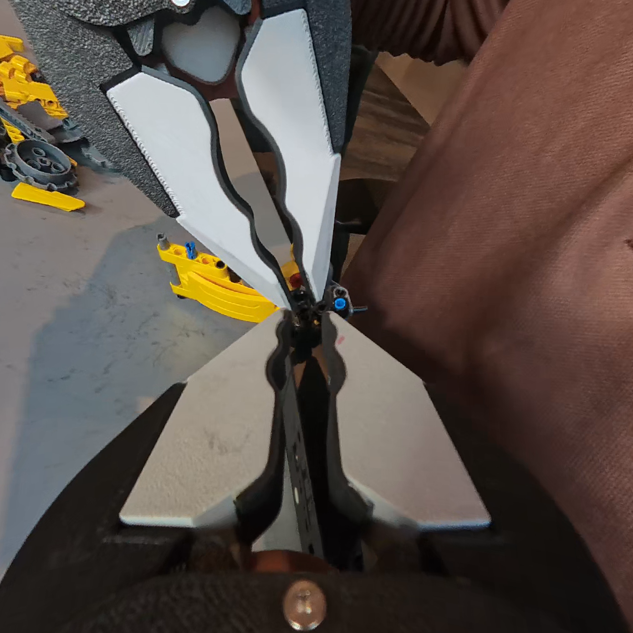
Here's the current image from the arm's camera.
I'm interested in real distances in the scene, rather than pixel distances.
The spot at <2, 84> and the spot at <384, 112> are 297.7 centimeters apart.
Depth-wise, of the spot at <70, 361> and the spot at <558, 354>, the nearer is the spot at <558, 354>.
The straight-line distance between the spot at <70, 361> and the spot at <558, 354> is 22.3 centimeters.
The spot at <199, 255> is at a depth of 20.7 centimeters.
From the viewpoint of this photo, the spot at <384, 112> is 286.4 centimeters away.
